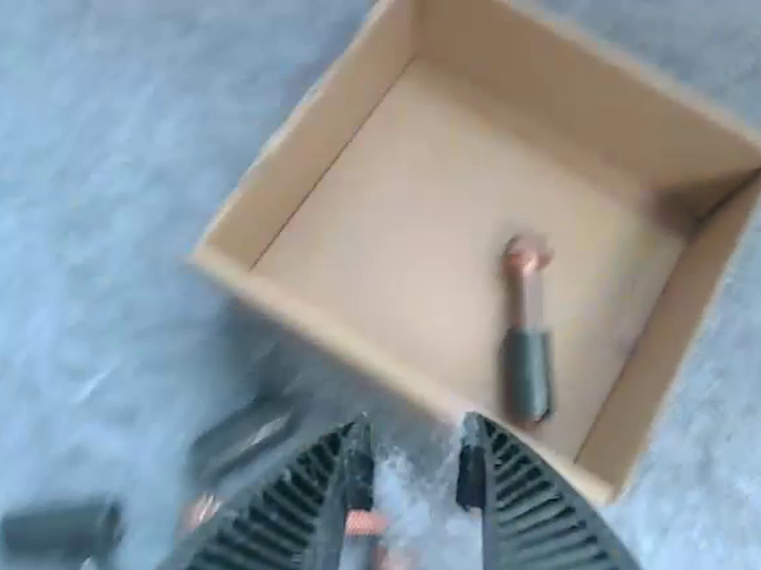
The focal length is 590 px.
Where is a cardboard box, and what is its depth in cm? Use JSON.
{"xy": [469, 122], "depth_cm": 26.8}
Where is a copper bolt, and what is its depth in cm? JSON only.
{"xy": [361, 524], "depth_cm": 21.7}
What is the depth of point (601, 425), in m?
0.226
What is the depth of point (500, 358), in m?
0.239
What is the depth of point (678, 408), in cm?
24.1
